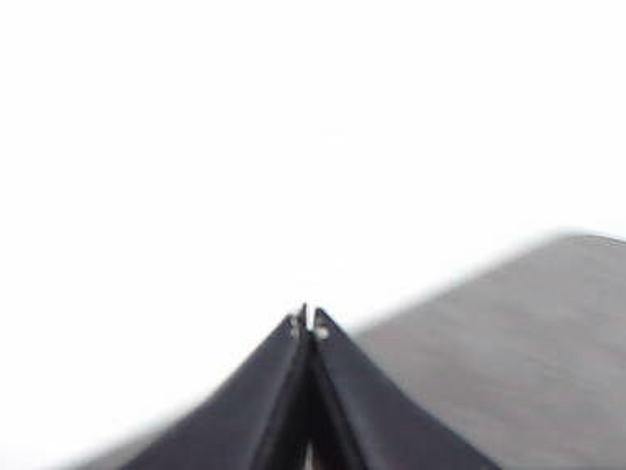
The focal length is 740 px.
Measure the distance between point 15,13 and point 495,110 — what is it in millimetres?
612

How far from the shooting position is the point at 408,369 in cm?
84.2

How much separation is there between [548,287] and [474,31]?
0.348m

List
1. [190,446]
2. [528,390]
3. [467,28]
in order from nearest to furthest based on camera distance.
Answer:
1. [190,446]
2. [528,390]
3. [467,28]

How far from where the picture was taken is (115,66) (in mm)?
703

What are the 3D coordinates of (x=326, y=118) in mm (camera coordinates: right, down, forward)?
(16, -134, 848)

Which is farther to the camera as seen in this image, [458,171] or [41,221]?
[458,171]

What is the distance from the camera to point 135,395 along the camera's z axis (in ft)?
2.598

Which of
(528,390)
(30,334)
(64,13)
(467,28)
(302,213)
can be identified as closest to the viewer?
(64,13)

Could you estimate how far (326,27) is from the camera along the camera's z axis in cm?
81.9

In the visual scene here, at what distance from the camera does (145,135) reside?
73.3cm

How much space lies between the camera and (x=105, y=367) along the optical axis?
76.5cm

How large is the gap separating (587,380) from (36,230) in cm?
56.3

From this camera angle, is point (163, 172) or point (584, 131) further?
point (584, 131)

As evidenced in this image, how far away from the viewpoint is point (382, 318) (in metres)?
0.963

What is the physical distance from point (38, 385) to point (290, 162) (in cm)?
34.5

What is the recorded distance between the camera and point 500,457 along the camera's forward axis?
2.240 feet

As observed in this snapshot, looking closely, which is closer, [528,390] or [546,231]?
[528,390]

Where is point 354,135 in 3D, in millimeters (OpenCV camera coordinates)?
(50, -118, 873)

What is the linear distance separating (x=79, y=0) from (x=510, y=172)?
625 millimetres

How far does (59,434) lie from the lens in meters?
0.752

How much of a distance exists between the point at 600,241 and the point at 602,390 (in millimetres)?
411

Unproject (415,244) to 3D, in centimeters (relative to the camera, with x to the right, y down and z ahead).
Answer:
(13.4, 1.3, 97.7)
